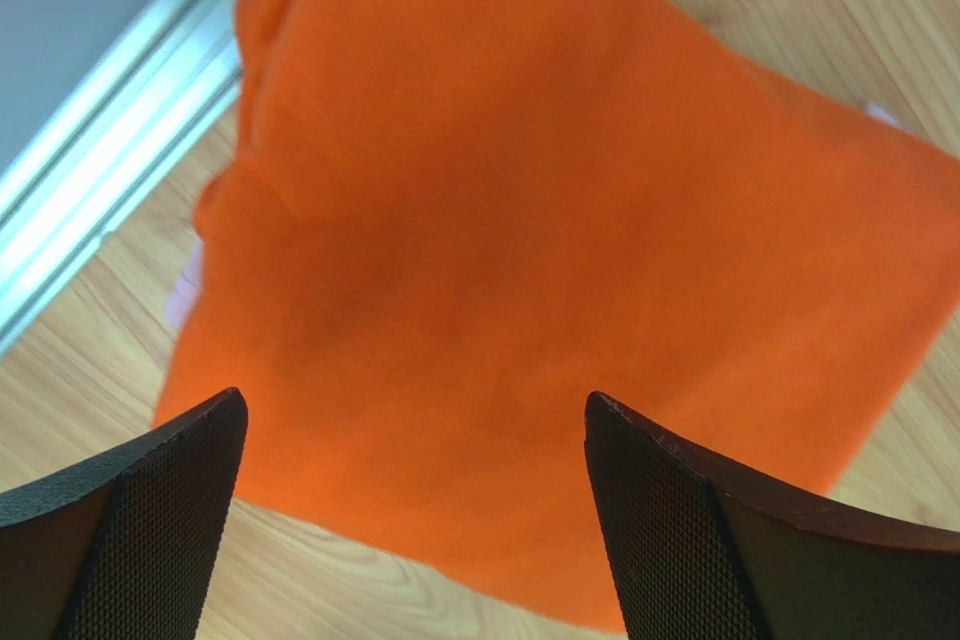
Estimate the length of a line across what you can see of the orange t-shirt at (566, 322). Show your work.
Real span: about 29.4 cm
Opposite edges: (186, 322), (946, 322)
Span in the image = 946 - 186 = 760 px
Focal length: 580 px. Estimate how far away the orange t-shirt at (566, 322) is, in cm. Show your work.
Distance = focal length * real span / span in the image = 580 * 29.4 / 760 = 22.4 cm
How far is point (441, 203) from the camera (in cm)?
20.6
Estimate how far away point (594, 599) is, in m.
0.262
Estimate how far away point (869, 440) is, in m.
0.256
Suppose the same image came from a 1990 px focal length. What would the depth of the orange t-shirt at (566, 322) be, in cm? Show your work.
Distance = focal length * real span / span in the image = 1990 * 29.4 / 760 = 77.0 cm
